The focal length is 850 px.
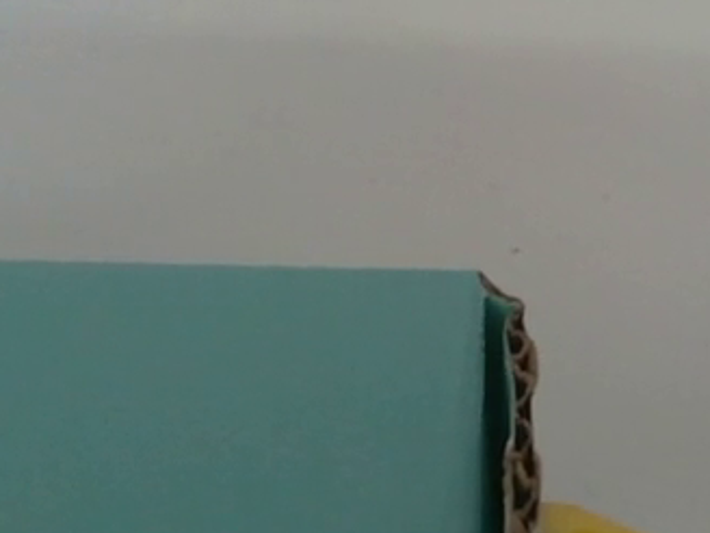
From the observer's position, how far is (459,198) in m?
0.221

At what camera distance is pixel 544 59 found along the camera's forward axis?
0.232 meters

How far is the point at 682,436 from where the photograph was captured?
7.39 inches

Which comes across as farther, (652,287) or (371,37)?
(371,37)

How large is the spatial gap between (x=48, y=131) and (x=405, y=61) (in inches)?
4.10

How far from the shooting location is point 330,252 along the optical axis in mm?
223

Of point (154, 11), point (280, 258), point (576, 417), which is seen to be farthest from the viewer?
point (154, 11)

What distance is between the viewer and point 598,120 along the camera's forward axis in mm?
221

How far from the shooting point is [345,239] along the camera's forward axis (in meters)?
0.224

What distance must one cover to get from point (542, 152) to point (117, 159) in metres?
0.118

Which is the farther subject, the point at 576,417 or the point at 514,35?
the point at 514,35

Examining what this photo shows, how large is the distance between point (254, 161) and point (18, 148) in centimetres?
7.0

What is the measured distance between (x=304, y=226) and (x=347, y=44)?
58 millimetres

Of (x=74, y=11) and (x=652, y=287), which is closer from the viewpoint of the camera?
(x=652, y=287)

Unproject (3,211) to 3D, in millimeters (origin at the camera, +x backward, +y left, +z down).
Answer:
(-248, 95, -15)

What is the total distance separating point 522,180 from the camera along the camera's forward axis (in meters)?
0.219

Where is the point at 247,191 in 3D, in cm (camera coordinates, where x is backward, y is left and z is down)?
(-23.5, 2.8, -2.0)

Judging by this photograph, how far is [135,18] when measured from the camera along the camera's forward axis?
10.44 inches

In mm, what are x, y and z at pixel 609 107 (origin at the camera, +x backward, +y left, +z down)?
(-222, -69, -43)

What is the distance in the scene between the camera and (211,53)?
0.836ft

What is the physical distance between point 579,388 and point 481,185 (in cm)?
6.0

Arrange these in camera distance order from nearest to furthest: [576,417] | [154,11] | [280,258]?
[576,417], [280,258], [154,11]

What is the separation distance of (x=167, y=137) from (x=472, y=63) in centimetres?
8.8
